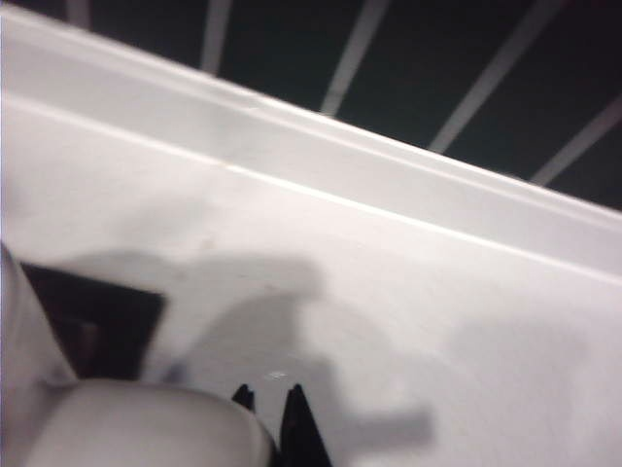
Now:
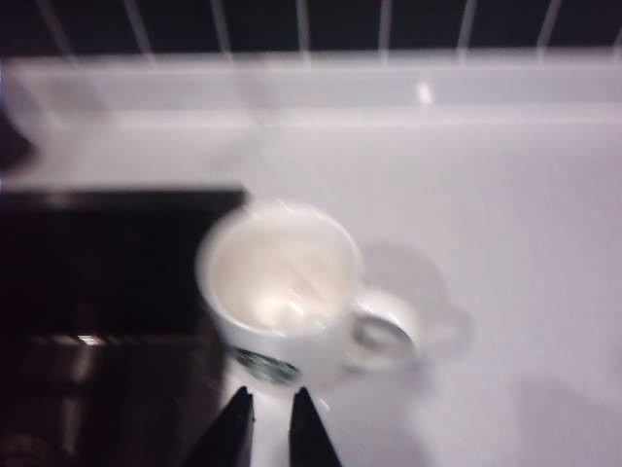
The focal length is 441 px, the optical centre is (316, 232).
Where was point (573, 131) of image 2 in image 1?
out of view
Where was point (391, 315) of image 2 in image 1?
out of view
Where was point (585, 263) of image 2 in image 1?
out of view
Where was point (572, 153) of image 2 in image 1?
out of view
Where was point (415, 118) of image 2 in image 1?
[440, 246]
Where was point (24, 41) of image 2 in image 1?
out of view
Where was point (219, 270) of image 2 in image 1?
out of view
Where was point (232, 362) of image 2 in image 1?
out of view
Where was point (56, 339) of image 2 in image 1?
out of view
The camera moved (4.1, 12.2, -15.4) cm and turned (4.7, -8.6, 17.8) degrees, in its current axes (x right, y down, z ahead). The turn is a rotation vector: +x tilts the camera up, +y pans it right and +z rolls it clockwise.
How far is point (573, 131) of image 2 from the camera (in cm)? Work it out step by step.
Match in image 1: out of view, so can't triangulate
Estimated depth: about 45.5 cm
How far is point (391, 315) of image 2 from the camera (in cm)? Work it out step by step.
Match in image 1: out of view, so can't triangulate
Estimated depth: about 23.8 cm
